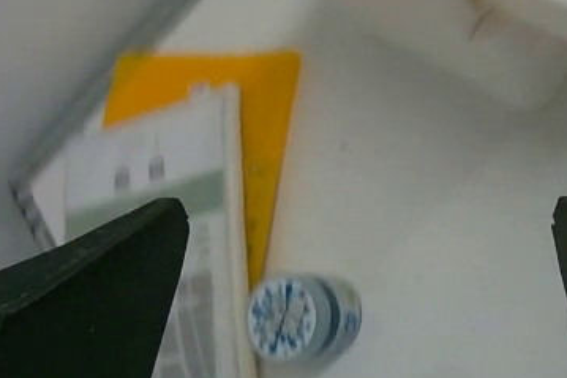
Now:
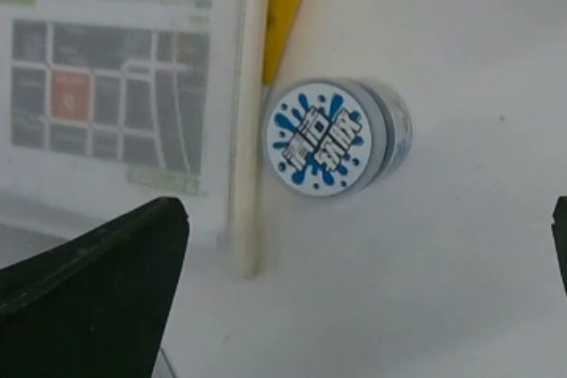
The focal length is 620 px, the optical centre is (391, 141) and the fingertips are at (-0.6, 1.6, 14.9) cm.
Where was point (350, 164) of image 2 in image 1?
[304, 330]
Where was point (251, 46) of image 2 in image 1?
[238, 269]
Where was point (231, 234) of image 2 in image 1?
out of view
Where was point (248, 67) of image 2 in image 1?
[238, 285]
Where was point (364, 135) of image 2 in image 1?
[309, 306]
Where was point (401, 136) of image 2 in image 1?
[348, 308]
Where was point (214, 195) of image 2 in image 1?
out of view
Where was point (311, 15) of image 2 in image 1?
[278, 239]
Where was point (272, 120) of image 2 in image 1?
[250, 315]
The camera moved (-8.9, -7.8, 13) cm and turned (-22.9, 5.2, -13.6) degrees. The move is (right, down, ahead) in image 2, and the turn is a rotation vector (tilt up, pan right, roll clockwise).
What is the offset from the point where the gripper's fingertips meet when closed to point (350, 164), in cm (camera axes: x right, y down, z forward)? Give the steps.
Same point in image 1: (304, 330)
Lens distortion: small
With the camera's turn undone = (304, 330) rotated by (22.9, -5.2, 13.6) degrees = (237, 48)
Shift in y = 48 - 164 = -116 px
Pixels from centre = 48 - 141 = -93 px
Depth = (focal length × move down - pixels from centre × move ahead) / shift = (620 × (-7.8) - (-93) × 13) / (-116) = (-4836 - (-1209)) / (-116) = -3627 / (-116) = 31.3 cm
Right of the camera = (x - centre x) × depth / focal length = (350 - 391) × 31.3 / 620 = -2.1 cm
Down from the camera = (y - centre y) × depth / focal length = (164 - 141) × 31.3 / 620 = 1.2 cm
From the fingertips = (right, down, depth) - fingertips = (-2.1, 1.2, 31.3) - (-0.6, 1.6, 14.9) = (-1.5, -0.4, 16.4) cm
Would closing now pinch that exact spot? no
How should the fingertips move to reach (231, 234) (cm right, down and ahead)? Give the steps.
Same point in image 1: out of view, so can't triangulate
Depth ≈ 39.1 cm
Right of the camera = (x - centre x) × depth / focal length = (231 - 391) × 39.1 / 620 = -10.1 cm
Down from the camera = (y - centre y) × depth / focal length = (234 - 141) × 39.1 / 620 = 5.9 cm
From the fingertips = (right, down, depth) - fingertips = (-10.1, 5.9, 39.1) - (-0.6, 1.6, 14.9) = (-9.5, 4.3, 24.2) cm
Would closing now pinch that exact spot? no
